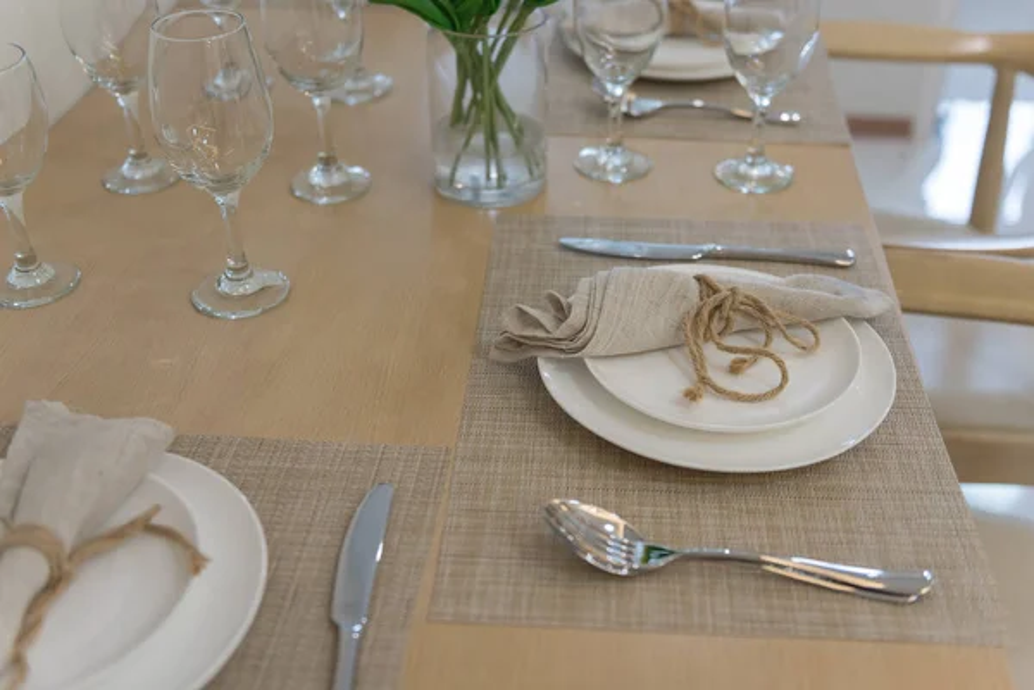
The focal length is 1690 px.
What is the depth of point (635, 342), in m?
1.12
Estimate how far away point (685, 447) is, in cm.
105.5
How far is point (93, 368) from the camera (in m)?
1.17
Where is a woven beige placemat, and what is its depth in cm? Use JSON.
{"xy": [685, 502], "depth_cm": 103.5}
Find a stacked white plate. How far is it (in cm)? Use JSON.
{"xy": [731, 426], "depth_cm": 104.6}
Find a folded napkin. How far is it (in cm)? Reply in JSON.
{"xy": [657, 313], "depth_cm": 113.3}
